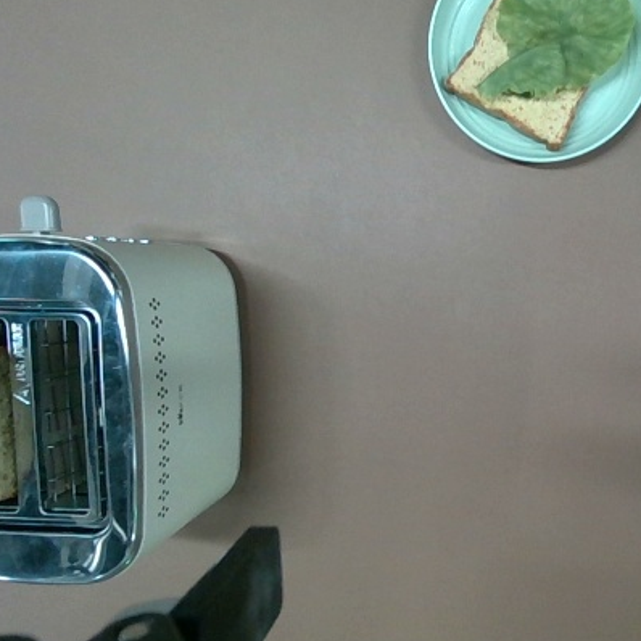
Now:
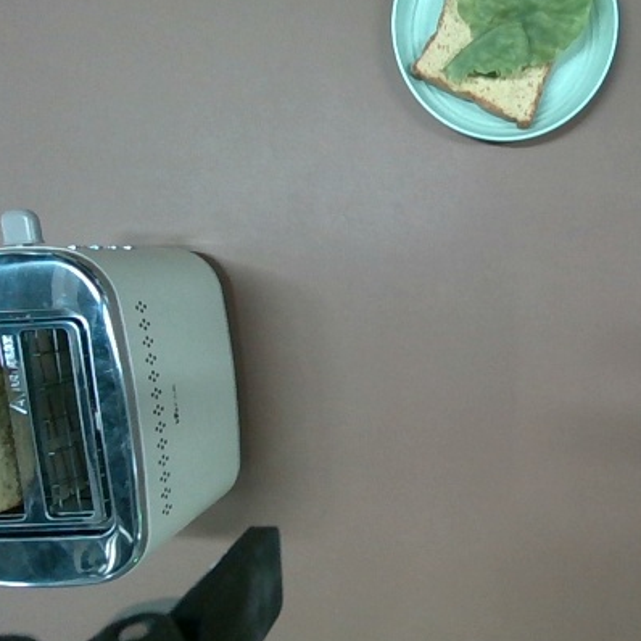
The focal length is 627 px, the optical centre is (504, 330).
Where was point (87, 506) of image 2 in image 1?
[83, 503]
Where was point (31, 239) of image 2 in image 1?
[49, 227]
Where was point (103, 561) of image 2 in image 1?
[94, 561]
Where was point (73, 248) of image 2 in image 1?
[91, 240]
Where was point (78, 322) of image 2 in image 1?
[89, 316]
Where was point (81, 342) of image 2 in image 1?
[91, 335]
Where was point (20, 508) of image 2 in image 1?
[13, 500]
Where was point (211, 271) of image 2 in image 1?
[227, 271]
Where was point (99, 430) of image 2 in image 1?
[101, 427]
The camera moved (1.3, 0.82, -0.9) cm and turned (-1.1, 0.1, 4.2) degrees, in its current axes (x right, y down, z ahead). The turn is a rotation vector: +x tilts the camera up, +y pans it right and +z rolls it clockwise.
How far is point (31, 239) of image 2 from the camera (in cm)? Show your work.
Match in image 1: (49, 227)
Lens distortion: small
Without the rotation = (49, 227) rotated by (1.1, -0.1, -4.2) degrees = (39, 248)
Parallax in y = 248 - 239 = 9 px, too small to triangulate
Depth ≈ 48.0 cm
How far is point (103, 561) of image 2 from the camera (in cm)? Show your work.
Match in image 1: (94, 561)
Lens distortion: small
Without the rotation = (94, 561) rotated by (1.1, -0.1, -4.2) degrees = (113, 577)
Parallax in y = 577 - 561 = 16 px
Pixels from centre = 577 - 330 = 247 px
Depth = (focal length * move down - pixels from centre * move ahead) / parallax = (627 * 0.82 - 247 * (-0.9)) / 16 = (514.14 - (-222.3)) / 16 = 736.44 / 16 = 46.0 cm
